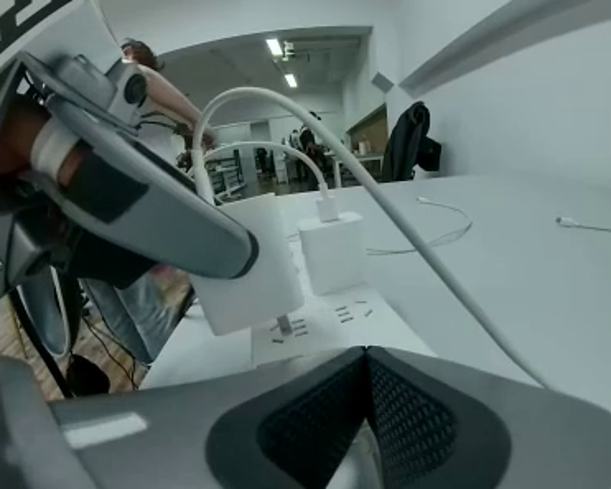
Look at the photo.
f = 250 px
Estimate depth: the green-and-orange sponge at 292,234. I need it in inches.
I can't tell, because I don't see any green-and-orange sponge.
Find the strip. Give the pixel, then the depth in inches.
323,312, 6.5 inches
